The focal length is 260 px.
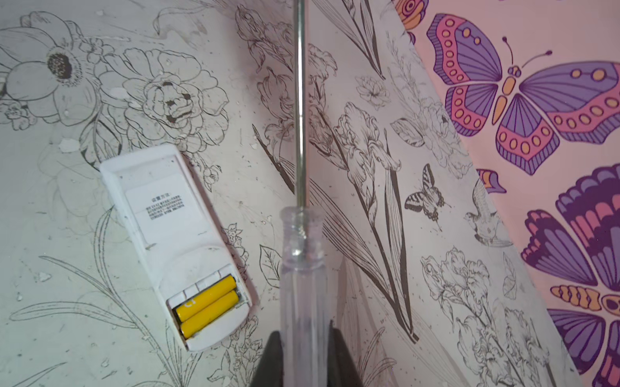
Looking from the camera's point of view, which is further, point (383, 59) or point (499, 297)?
point (383, 59)

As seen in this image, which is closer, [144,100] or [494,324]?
[144,100]

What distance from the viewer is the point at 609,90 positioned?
0.356 meters

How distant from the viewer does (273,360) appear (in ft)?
0.250

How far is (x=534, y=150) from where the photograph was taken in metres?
0.425

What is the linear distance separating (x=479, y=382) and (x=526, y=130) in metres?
0.353

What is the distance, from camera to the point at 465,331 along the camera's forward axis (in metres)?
0.323

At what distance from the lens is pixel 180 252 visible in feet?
0.621

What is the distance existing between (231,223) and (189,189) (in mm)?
45

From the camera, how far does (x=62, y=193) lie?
0.181 m

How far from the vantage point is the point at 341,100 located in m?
0.355

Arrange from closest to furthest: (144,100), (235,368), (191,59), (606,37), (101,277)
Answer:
(101,277)
(235,368)
(144,100)
(191,59)
(606,37)

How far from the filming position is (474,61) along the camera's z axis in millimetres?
465

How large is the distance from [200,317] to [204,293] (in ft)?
0.050

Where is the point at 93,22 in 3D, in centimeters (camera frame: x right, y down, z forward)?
(-19.2, -14.3, 23.0)

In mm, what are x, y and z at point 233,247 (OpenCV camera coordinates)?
(-66, 43, 226)

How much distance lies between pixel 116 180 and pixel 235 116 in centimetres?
12.2

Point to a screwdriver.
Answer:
[303, 259]
